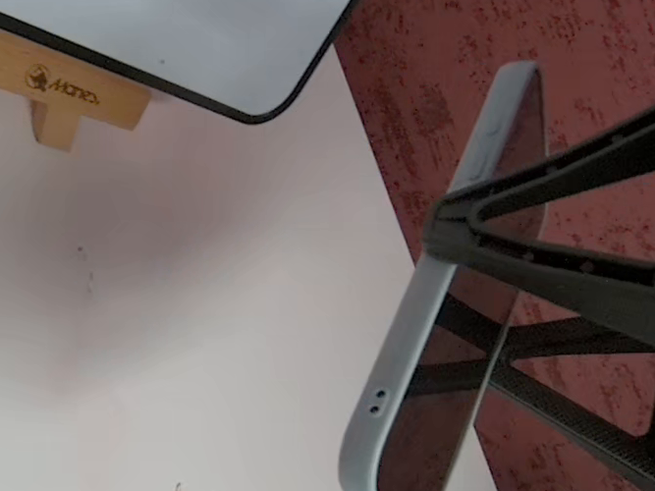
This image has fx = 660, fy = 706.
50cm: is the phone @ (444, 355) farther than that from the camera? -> no
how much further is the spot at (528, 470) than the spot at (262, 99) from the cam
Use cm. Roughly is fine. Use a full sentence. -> The extra depth of the spot at (528, 470) over the spot at (262, 99) is 27cm.
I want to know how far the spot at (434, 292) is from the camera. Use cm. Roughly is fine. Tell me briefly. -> The camera is separated from the spot at (434, 292) by 20cm.
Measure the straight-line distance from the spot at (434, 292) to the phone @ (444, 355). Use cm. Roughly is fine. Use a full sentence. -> The direct distance between the spot at (434, 292) and the phone @ (444, 355) works out to 2cm.
